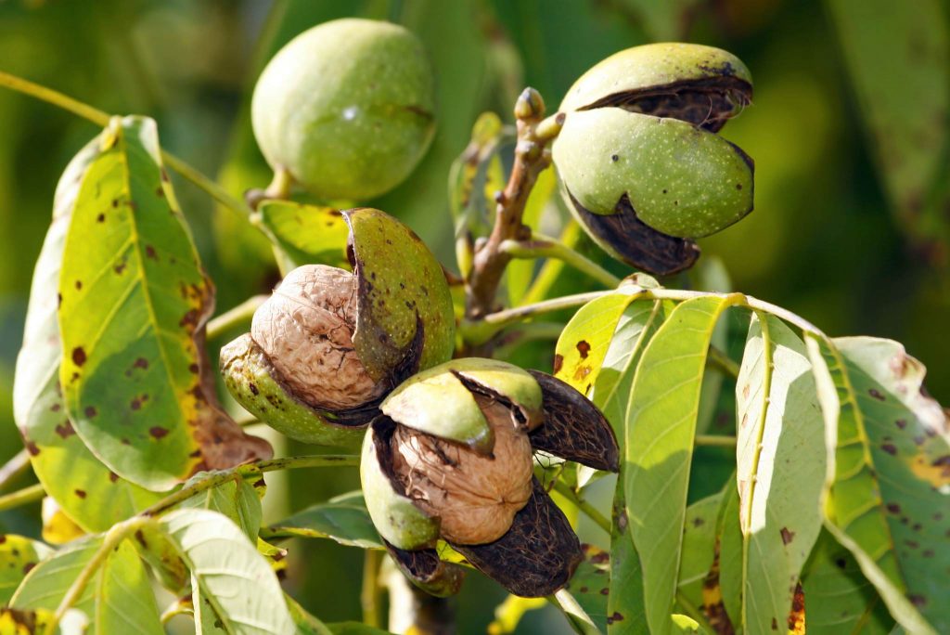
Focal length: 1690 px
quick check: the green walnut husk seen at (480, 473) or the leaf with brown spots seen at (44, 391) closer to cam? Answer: The green walnut husk.
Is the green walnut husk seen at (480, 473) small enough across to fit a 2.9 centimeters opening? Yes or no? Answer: No.
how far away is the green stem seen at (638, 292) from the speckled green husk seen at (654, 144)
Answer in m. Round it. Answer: 0.04 meters.
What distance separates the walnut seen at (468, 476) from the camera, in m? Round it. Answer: 0.37 meters.
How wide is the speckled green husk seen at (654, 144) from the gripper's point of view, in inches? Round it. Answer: 2 inches.
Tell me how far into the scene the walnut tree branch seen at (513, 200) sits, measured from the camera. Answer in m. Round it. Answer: 0.43 meters.
